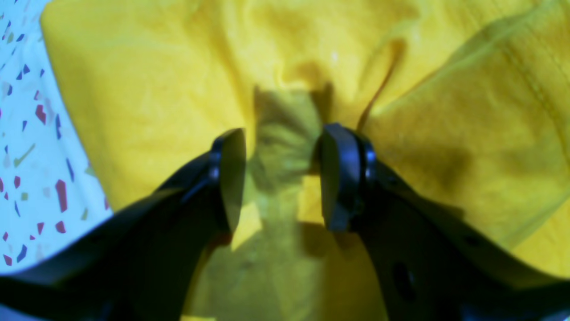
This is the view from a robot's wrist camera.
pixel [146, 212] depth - 64 millimetres
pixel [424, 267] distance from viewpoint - 63 millimetres
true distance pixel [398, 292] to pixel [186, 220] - 71 millimetres
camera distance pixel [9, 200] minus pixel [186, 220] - 65 millimetres
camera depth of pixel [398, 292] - 75 millimetres
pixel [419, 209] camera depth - 66 millimetres
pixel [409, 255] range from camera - 69 millimetres
